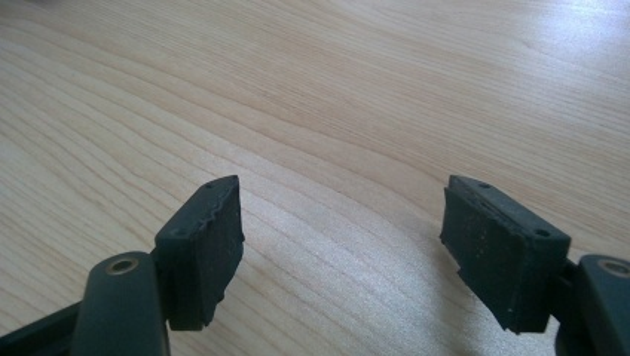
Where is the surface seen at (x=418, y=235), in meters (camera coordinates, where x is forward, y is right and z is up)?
(0.114, 0.037, -0.020)

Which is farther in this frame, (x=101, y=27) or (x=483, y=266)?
(x=101, y=27)

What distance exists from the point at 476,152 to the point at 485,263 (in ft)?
0.22

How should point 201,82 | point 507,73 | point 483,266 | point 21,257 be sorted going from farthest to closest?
point 201,82, point 507,73, point 21,257, point 483,266

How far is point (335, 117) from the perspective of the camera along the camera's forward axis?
0.15 m

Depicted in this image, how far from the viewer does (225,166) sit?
141 mm

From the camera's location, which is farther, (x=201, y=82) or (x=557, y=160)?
(x=201, y=82)

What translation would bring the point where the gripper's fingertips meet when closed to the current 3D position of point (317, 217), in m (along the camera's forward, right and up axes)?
(0.010, -0.008, -0.008)

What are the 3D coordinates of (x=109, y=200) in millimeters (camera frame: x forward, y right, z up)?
(137, -88, -10)

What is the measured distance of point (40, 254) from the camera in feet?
0.41

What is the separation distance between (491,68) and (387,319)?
129mm

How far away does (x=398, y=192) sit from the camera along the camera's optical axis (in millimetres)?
124

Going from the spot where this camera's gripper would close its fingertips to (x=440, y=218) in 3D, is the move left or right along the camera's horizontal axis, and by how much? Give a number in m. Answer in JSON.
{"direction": "right", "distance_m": 0.037}

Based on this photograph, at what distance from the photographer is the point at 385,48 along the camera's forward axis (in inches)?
6.84

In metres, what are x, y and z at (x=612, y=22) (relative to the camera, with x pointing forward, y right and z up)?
(0.165, 0.153, 0.079)

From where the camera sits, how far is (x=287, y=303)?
0.347 ft

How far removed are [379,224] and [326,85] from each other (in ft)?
0.26

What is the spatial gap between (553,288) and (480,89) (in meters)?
0.11

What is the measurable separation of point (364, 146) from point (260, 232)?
2.22 inches

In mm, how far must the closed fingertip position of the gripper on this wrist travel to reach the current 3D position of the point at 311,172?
25

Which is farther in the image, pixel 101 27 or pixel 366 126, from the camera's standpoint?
pixel 101 27

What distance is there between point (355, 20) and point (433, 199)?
127 millimetres

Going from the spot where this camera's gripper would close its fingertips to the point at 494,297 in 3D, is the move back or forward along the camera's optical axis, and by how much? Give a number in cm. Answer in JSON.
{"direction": "back", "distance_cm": 4.0}

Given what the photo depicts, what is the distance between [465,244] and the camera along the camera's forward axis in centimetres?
8.3

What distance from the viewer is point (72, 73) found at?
0.20m

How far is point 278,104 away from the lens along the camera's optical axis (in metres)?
0.16

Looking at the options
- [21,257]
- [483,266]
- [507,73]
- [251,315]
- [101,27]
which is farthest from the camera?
[101,27]
